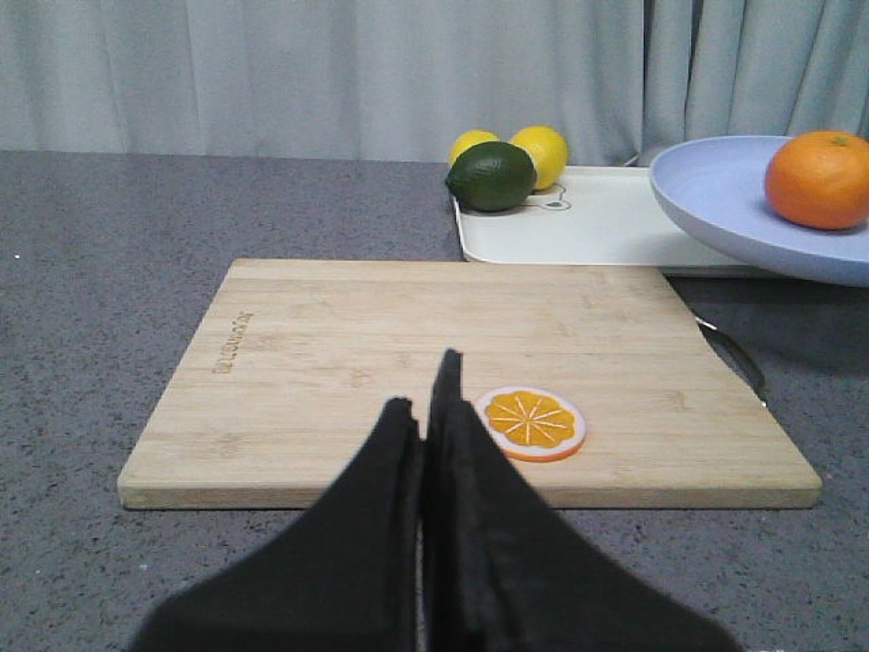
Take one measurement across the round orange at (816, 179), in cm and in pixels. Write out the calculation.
True size ≈ 6.7 cm
Edge pixels: (816, 131), (816, 227)
Size in pixels = 227 - 131 = 96 px
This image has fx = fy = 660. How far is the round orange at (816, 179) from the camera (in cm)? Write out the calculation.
Distance = focal length × true size / size in pixels = 660 × 6.7 / 96 = 46.1 cm
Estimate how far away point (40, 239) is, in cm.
57.4
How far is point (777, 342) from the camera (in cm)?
46.1
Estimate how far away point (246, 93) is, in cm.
76.8
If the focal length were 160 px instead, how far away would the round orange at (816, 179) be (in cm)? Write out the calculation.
Distance = focal length × true size / size in pixels = 160 × 6.7 / 96 = 11.2 cm
